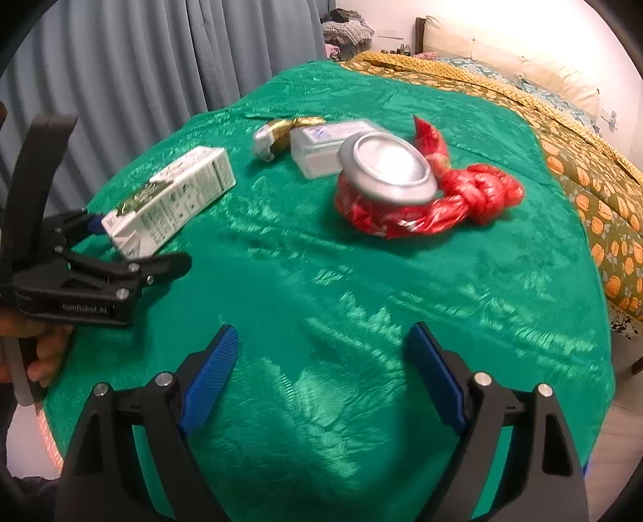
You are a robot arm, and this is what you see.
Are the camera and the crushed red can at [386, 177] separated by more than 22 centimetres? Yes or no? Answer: no
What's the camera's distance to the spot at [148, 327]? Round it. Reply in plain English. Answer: From where the picture was taken, the spot at [148, 327] is about 12 centimetres away.
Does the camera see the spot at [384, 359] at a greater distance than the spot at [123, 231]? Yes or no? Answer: no
